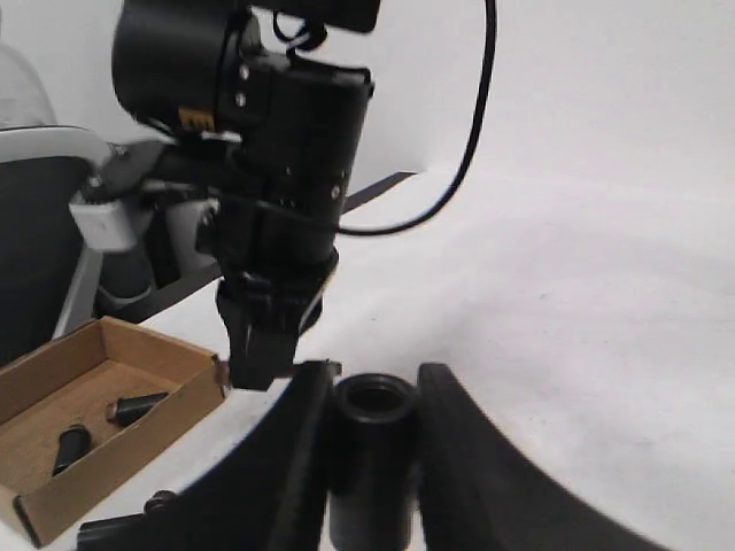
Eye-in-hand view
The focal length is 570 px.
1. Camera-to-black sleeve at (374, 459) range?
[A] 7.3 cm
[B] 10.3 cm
[B]
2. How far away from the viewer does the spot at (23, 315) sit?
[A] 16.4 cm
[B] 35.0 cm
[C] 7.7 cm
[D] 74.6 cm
[D]
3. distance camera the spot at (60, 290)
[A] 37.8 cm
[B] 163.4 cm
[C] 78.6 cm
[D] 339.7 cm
[C]
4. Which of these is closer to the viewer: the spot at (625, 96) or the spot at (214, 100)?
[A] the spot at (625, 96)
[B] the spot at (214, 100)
[B]
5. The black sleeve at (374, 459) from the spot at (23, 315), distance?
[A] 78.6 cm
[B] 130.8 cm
[A]
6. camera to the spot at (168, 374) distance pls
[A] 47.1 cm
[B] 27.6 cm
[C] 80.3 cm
[A]
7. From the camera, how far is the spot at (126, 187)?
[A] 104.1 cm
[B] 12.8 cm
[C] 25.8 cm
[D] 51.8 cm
[C]
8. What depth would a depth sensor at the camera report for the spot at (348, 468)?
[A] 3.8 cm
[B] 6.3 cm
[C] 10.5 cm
[C]
